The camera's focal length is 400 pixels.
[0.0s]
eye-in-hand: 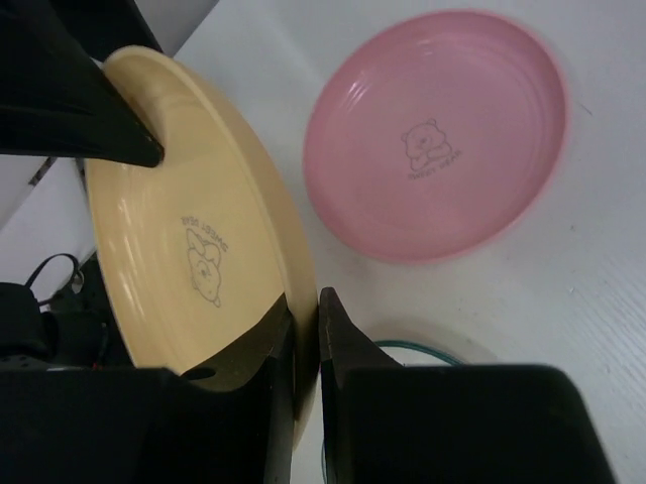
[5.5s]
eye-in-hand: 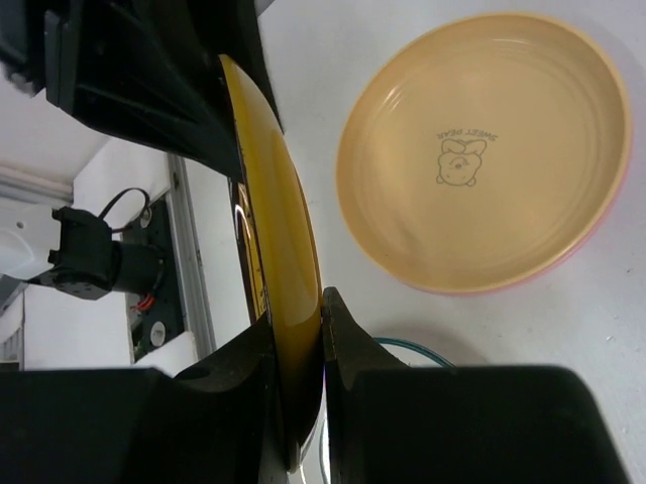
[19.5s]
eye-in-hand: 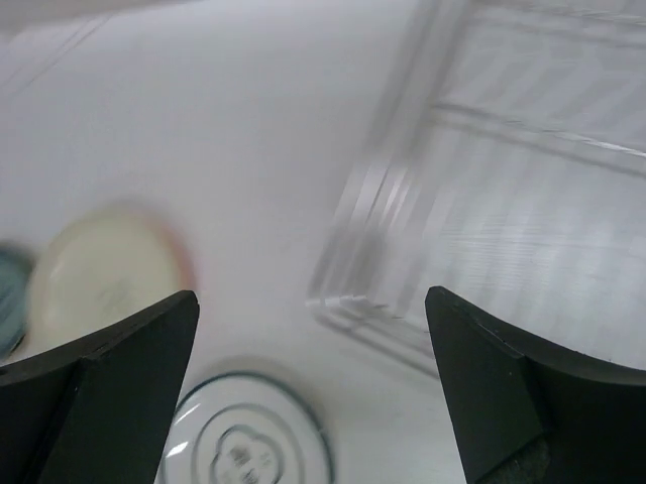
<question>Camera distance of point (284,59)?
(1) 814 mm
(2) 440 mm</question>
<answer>2</answer>
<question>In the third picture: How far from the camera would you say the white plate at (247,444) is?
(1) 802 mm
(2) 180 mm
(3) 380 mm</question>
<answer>3</answer>
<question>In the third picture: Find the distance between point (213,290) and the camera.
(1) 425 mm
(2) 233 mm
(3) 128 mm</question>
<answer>1</answer>
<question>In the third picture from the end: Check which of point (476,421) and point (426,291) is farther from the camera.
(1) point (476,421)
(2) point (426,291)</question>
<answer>2</answer>
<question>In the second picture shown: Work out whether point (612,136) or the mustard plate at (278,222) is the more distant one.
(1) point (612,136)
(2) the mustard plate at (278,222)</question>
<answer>1</answer>
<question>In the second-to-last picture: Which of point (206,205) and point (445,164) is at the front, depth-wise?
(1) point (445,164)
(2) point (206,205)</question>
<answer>1</answer>
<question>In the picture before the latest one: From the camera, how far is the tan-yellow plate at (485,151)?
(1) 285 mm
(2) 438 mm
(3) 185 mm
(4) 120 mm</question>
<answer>1</answer>
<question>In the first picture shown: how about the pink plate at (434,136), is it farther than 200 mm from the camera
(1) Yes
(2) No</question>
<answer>1</answer>
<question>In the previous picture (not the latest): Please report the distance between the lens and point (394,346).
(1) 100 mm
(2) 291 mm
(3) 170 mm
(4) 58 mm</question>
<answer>2</answer>
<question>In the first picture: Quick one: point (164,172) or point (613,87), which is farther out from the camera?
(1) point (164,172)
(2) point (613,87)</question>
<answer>2</answer>
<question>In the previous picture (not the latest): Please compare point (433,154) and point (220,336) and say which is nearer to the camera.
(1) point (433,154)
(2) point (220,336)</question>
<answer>1</answer>
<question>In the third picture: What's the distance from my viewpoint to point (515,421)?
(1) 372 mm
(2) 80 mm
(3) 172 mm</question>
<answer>2</answer>
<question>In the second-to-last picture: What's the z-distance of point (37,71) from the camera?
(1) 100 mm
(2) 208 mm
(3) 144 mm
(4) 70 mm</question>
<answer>3</answer>
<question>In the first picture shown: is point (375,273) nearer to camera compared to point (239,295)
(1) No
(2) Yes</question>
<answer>1</answer>
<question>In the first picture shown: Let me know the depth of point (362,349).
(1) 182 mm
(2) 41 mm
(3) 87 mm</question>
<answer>3</answer>
